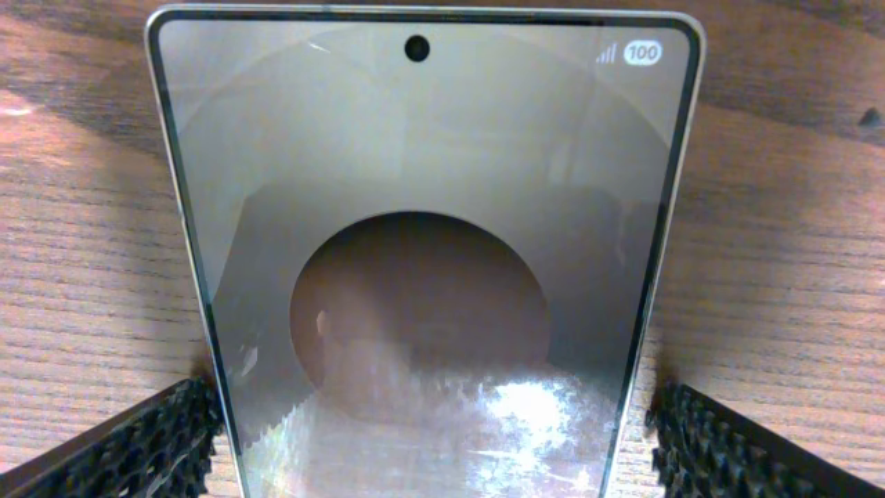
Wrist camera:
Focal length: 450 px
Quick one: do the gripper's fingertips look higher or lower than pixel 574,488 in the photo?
Higher.
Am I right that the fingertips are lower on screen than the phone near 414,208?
Yes.
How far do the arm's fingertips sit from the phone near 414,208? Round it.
5 cm.
